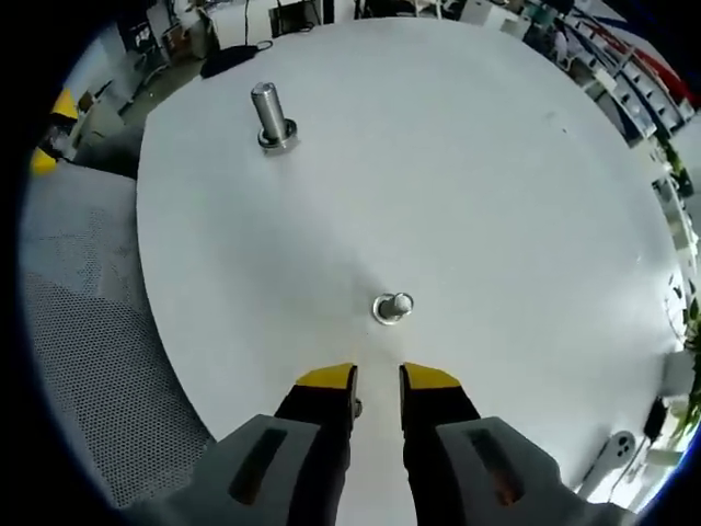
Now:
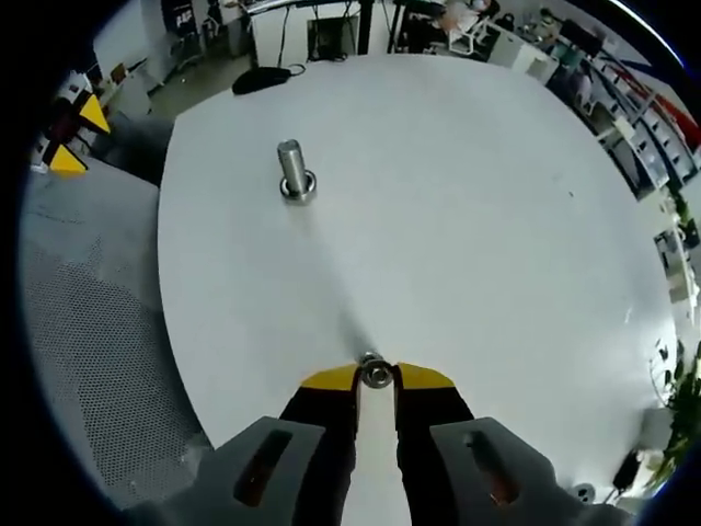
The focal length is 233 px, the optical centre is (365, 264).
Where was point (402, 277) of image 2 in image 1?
[405, 209]
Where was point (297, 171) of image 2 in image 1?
[274, 114]
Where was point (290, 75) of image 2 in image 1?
[258, 50]
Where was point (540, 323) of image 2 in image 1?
[560, 252]
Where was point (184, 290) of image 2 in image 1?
[166, 270]
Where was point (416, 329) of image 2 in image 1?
[431, 264]
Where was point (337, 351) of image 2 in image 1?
[343, 302]
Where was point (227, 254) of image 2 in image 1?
[207, 219]
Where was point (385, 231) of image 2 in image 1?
[377, 165]
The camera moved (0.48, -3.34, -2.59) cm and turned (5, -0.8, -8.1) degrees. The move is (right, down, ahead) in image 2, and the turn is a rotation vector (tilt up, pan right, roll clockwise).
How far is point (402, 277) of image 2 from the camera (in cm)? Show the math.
Match in image 1: (405, 209)
Lens distortion: small
Corrected for the turn = (405, 209) rotated by (-5, 0.8, 8.1) degrees = (414, 236)
Disparity in y = 236 - 277 = -41 px
Pixels from centre = 236 - 264 = -28 px
Depth = (focal length * move down - pixels from centre * move ahead) / disparity = (233 * (-3.34) - (-28) * (-2.59)) / (-41) = (-778.22 - 72.52) / (-41) = -850.74 / (-41) = 20.7 cm
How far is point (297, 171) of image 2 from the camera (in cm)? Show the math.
Match in image 1: (274, 114)
Lens distortion: too large to triangulate
Depth by eye ≈ 18.1 cm
